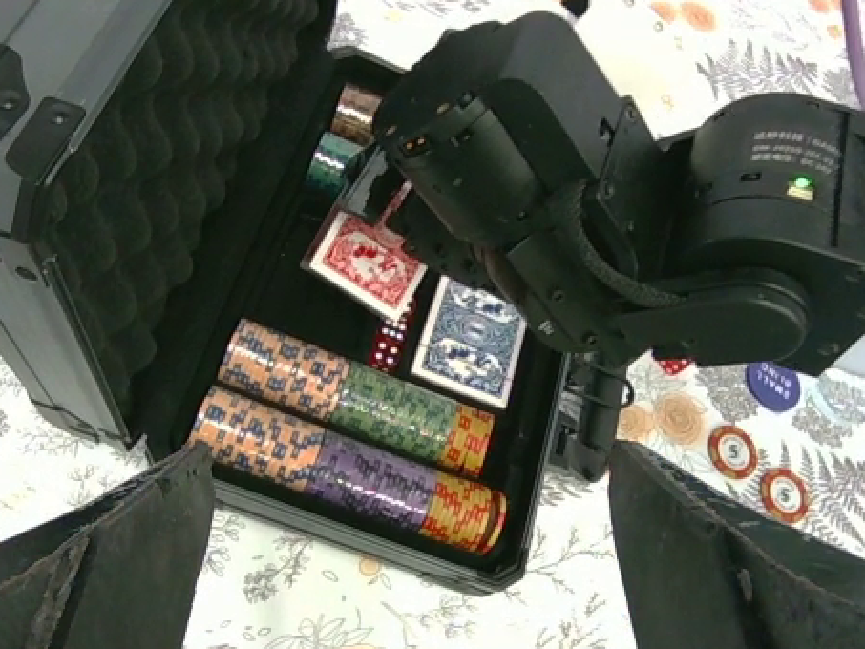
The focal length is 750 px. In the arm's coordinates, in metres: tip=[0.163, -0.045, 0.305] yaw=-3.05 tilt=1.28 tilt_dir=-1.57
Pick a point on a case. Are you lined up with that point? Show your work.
Case: pixel (94, 155)
Spot straight below the gripper: (264, 603)
Offset right in the picture: about -0.087 m
Offset up in the picture: about 0.126 m
Picture right, in the arm's axes = (cos(yaw), sin(yaw)) = (cos(-3.05), sin(-3.05)) = (-0.996, -0.091)
Picture up, in the arm's axes = (-sin(yaw), cos(yaw)) = (0.091, -0.996)
Move = offset right * picture right + offset up * picture up = -0.087 * (-0.996, -0.091) + 0.126 * (0.091, -0.996) = (0.098, -0.118) m
Goal = tip + move = (0.163, -0.045) + (0.098, -0.118) = (0.261, -0.163) m
Distance to move = sqrt(0.098^2 + (-0.118)^2) = 0.153 m
Lined up (within 0.02 m)? 0.153 >= 0.02, so no
